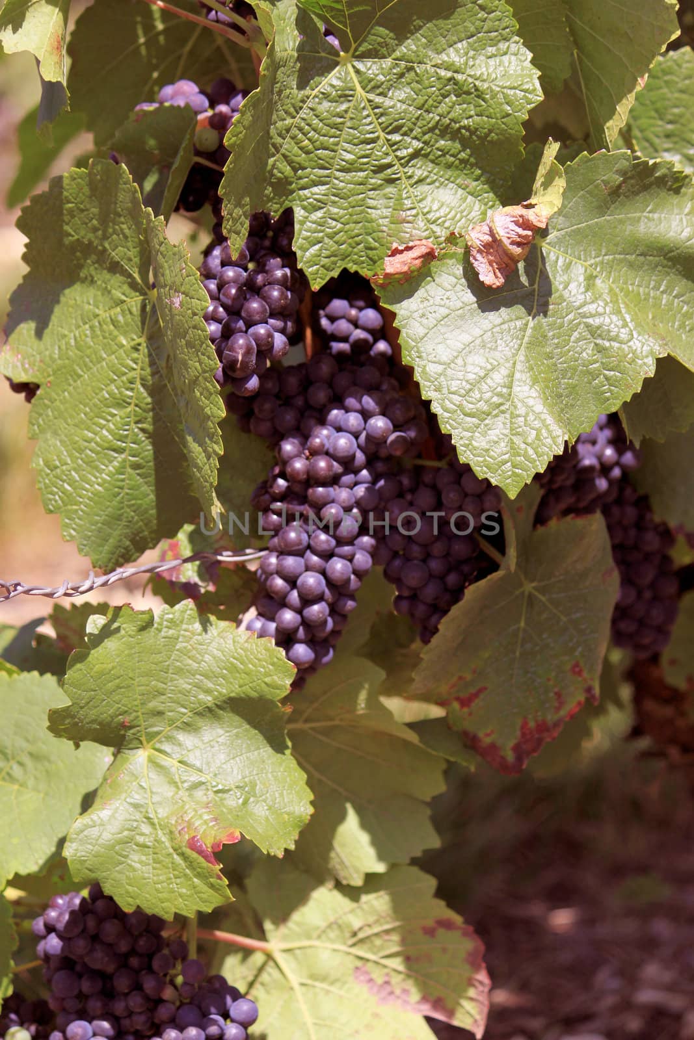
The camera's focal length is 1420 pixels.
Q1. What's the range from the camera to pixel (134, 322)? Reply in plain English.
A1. Pixel (134, 322) appears at a camera distance of 58 cm.

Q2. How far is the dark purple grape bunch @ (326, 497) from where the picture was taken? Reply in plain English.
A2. The dark purple grape bunch @ (326, 497) appears at a camera distance of 58 cm.

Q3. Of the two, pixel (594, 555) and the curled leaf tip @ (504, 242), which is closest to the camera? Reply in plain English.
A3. The nearer to the camera, of pixel (594, 555) and the curled leaf tip @ (504, 242), is the curled leaf tip @ (504, 242).

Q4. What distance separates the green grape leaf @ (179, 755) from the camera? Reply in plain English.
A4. From the viewpoint of this photo, the green grape leaf @ (179, 755) is 56 cm away.

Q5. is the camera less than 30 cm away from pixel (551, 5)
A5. no

